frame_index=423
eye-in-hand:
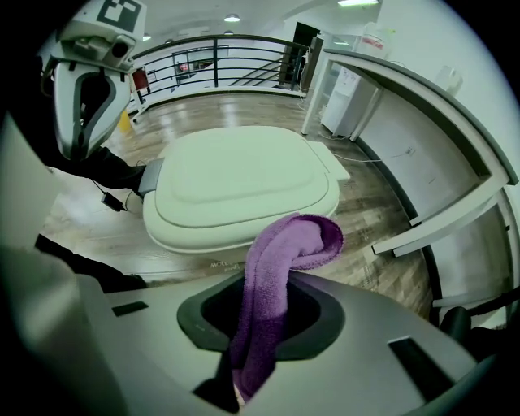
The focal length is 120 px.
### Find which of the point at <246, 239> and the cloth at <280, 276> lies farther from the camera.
The point at <246, 239> is further.

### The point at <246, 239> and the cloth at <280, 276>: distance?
approx 0.053 m

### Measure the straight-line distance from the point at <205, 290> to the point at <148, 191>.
Somewhere around 0.143 m.

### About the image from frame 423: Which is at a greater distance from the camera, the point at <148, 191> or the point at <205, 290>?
the point at <148, 191>

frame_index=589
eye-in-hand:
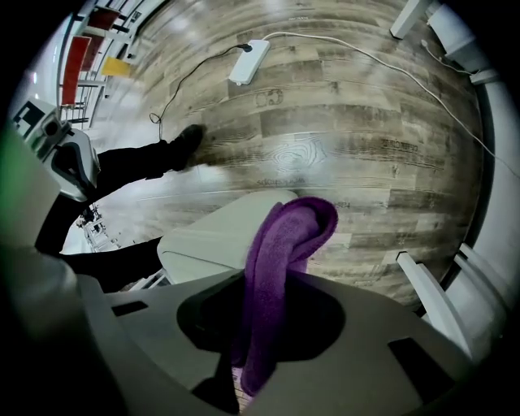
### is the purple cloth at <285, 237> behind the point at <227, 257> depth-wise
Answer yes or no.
no

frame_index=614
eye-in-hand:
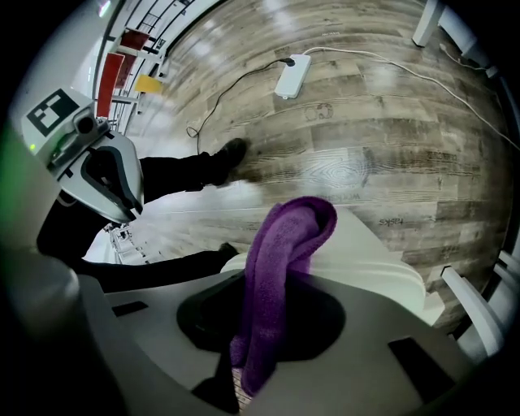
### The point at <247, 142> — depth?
Maybe 0.520 m.

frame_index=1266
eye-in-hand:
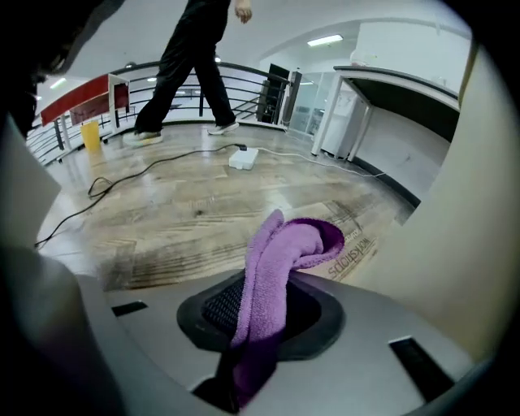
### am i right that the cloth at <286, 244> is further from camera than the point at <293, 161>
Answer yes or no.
no

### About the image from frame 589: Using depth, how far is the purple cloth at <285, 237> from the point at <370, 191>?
0.494 m

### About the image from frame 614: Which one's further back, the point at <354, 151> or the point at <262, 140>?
The point at <262, 140> is further.

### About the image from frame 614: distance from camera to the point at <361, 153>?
The depth is 0.331 m.

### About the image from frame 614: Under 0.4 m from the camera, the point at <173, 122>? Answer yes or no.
no

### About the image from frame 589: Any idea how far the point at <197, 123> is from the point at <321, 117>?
Straight line: 0.542 m.

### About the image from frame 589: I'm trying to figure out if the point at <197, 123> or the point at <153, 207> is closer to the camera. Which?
The point at <197, 123> sits closer.

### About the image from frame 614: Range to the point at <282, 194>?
0.498 m, roughly.

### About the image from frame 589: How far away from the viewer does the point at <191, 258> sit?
It's roughly 0.147 m from the lens.

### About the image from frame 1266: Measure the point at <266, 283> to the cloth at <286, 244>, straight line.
Around 0.032 m, point to point.

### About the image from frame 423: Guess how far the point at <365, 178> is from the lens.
Approximately 0.831 m.

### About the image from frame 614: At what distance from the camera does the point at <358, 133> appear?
Roughly 0.317 m from the viewpoint.

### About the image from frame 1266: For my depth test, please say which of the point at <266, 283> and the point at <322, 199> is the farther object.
My answer is the point at <322, 199>.

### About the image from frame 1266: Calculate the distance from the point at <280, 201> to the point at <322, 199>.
That's roughly 0.162 m.

